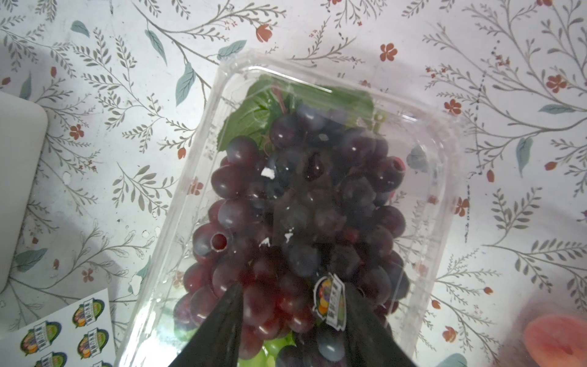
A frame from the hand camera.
Camera view: the round sticker left or right of the gripper?
Answer: right
Determine if the end effector, advanced 2.9 cm along its pointing direction, would still be short of the white sticker sheet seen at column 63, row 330. Return a boolean.
Answer: true
Tell me whether the white sticker sheet sits left of the fingers. Return a boolean.
Answer: true
